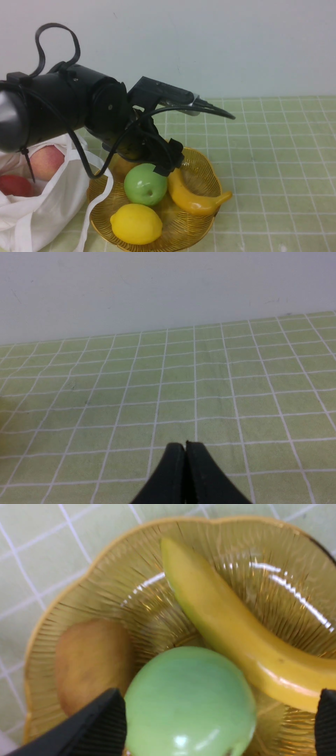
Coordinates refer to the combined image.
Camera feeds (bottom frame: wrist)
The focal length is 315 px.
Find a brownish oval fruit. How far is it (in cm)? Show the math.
Position in the image: (90, 658)
Edges: (54, 675), (133, 652)
Size in pixels = √((133 − 54)² + (675 − 652)²) = 82 px
Actual size ≈ 5.2 cm
Depth = focal length × actual size ÷ size in pixels = 315 × 5.2 ÷ 82 = 20.0 cm
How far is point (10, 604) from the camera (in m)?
0.24
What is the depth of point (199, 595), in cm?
20.8
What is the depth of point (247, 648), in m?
0.20
